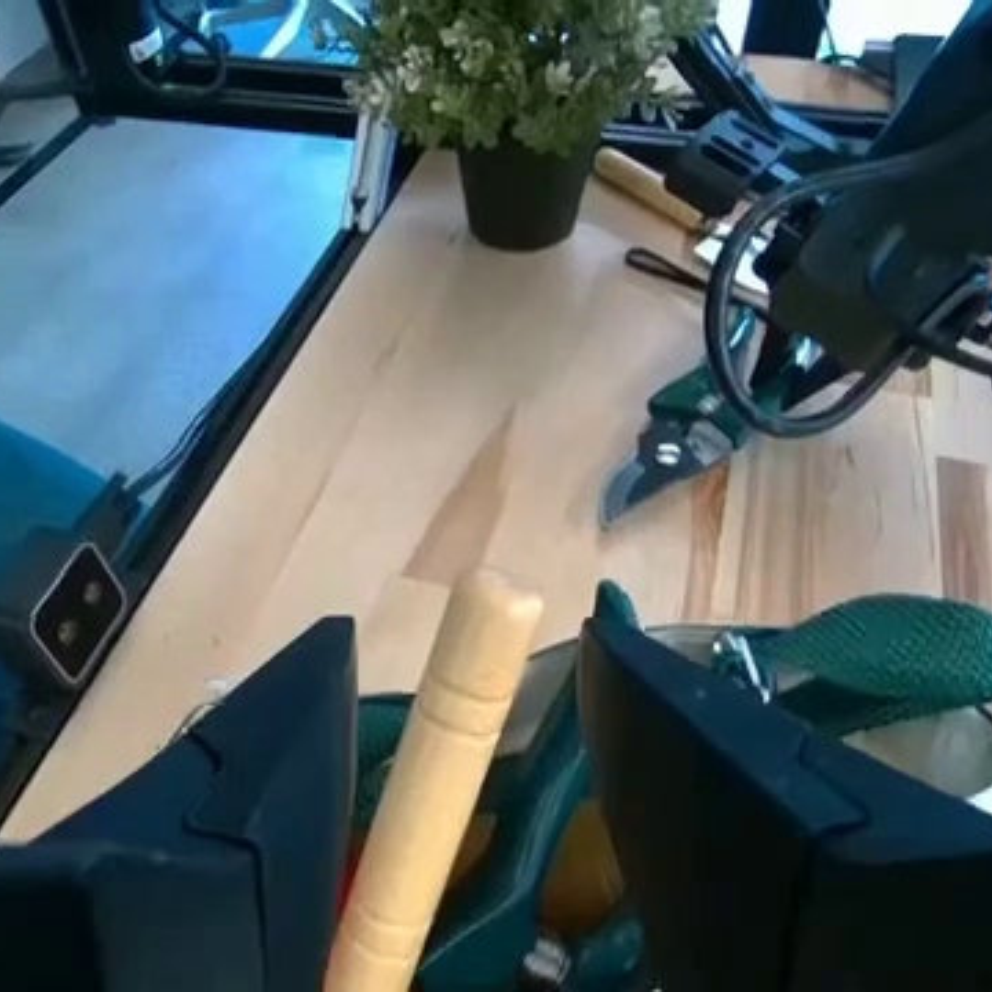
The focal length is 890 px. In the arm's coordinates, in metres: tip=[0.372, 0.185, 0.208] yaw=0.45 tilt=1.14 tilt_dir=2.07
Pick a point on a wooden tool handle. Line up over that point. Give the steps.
Wooden tool handle: pixel (439, 745)
Spot straight below the gripper: (504, 924)
Offset right in the picture ≈ -0.009 m
Offset up in the picture ≈ 0.009 m
Picture right, in the arm's axes = (cos(yaw), sin(yaw)) = (cos(0.45), sin(0.45)) = (0.900, 0.435)
Picture up, in the arm's axes = (-sin(yaw), cos(yaw)) = (-0.435, 0.900)
Move = offset right * picture right + offset up * picture up = -0.009 * (0.900, 0.435) + 0.009 * (-0.435, 0.900) = (-0.012, 0.004) m
Target = tip + move = (0.372, 0.185) + (-0.012, 0.004) = (0.360, 0.189) m
Distance to move = sqrt((-0.012)^2 + 0.004^2) = 0.013 m
Lined up already (within 0.02 m)? 0.013 < 0.02, so yes
